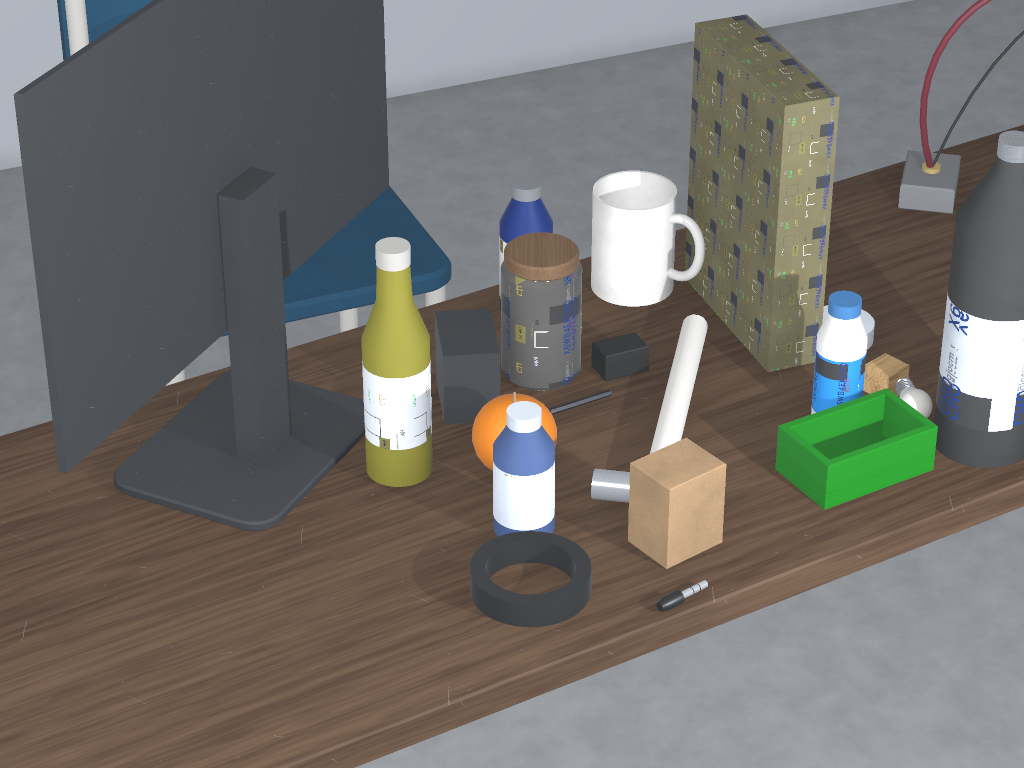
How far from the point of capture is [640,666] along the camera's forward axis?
345.7cm

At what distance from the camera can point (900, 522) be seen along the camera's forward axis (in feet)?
7.216

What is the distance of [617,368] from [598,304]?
0.464ft

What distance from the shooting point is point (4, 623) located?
2.080 m

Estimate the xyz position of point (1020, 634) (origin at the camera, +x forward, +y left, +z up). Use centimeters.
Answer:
(351.6, -71.3, -35.1)

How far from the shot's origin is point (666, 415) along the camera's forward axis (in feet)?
7.541

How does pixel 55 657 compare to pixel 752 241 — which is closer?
pixel 55 657

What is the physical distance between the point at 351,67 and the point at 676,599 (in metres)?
0.584

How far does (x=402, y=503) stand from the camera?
2225 millimetres

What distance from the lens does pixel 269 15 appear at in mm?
2131

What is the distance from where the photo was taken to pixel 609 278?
250.3cm

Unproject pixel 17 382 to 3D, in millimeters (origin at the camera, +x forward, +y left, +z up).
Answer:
(4072, 803, 2)

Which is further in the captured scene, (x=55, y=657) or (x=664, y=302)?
(x=664, y=302)

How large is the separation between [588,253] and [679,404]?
2126 millimetres

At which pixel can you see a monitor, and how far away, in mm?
(201, 235), 2116 mm

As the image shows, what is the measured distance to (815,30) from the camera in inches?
205.34

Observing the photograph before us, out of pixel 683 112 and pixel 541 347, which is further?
pixel 683 112

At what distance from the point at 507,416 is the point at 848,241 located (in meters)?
0.635
